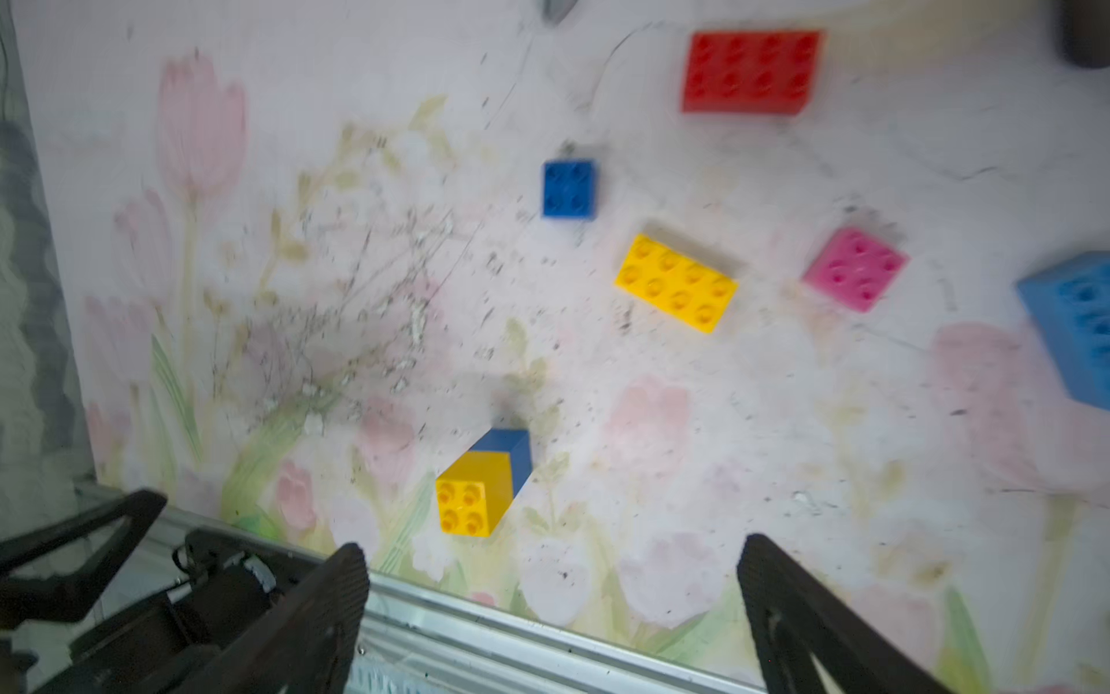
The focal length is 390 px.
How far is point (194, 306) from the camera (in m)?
0.38
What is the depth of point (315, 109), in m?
0.30
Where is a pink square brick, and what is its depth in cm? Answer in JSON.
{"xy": [857, 266], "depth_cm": 20.2}
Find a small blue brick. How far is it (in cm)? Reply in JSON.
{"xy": [568, 174], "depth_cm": 23.7}
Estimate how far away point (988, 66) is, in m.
0.19
